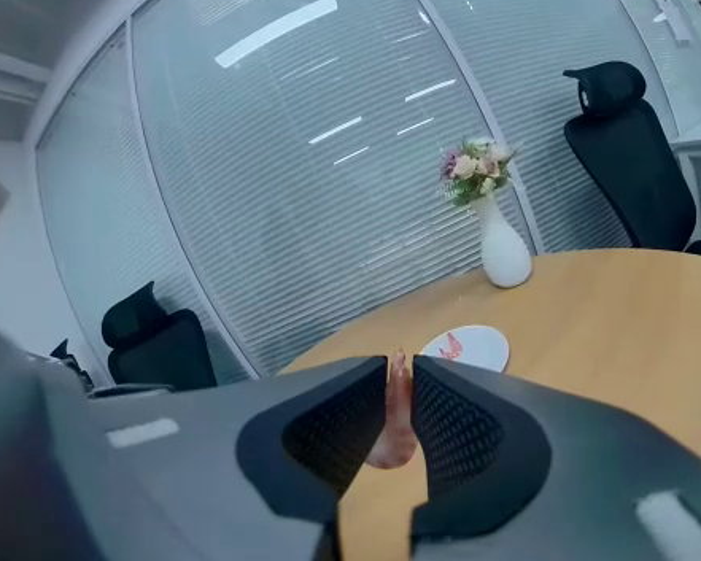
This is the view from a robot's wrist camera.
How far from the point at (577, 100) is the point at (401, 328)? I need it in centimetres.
about 95.3 cm
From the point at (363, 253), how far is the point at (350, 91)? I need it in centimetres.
about 49.5 cm
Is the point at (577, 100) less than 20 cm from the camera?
nope
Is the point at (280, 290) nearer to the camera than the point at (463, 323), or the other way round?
the point at (463, 323)
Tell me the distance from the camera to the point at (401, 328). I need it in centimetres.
about 54.4 cm
